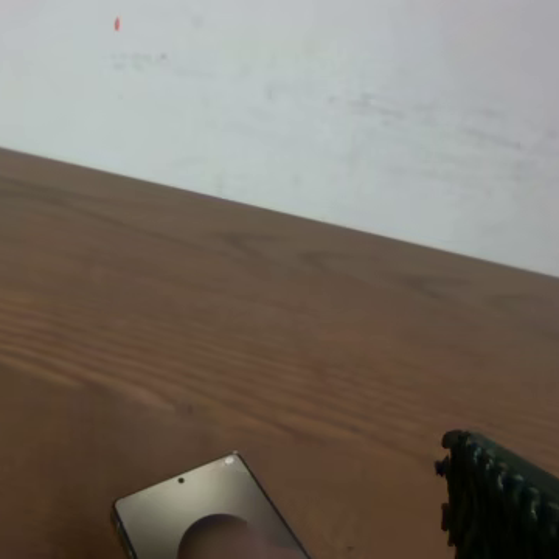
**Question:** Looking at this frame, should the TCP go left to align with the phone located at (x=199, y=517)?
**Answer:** Yep.

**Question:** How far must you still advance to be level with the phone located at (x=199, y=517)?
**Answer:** 102 millimetres.

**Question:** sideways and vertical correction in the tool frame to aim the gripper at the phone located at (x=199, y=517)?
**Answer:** 13 millimetres left, then 145 millimetres down.

